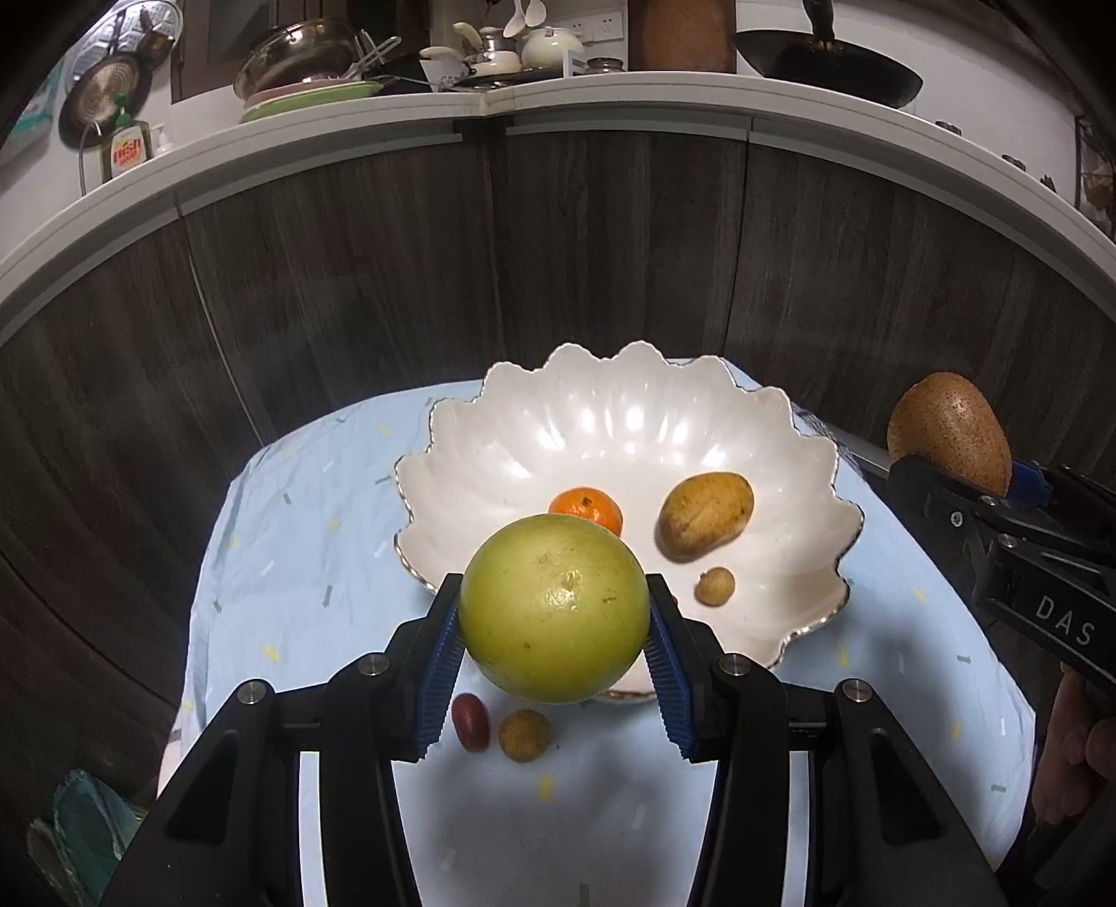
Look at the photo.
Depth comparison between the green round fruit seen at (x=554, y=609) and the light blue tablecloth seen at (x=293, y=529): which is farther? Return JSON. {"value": "light blue tablecloth"}
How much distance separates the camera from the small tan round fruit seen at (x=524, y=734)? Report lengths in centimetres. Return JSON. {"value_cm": 18}
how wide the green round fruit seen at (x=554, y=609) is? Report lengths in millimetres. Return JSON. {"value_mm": 43}
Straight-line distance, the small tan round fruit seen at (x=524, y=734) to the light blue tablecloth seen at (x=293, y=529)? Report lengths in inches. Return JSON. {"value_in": 9}
